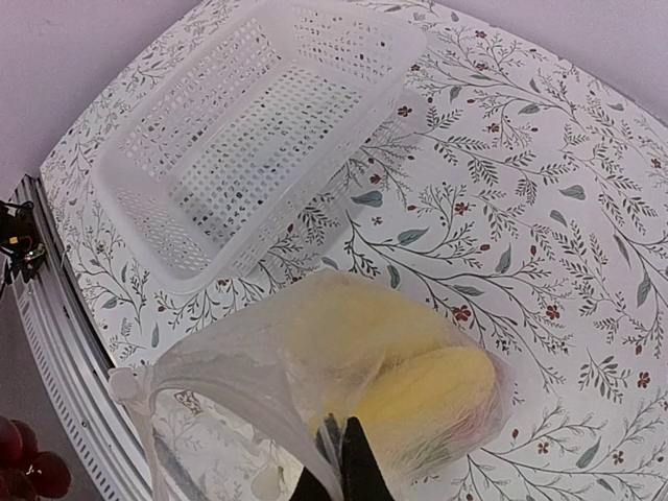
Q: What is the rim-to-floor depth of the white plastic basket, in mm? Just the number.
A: 101
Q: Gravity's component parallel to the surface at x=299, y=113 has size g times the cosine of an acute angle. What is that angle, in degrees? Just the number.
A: 90
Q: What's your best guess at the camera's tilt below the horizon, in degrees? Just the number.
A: 66
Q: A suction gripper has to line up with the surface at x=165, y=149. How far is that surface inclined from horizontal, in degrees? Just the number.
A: 89
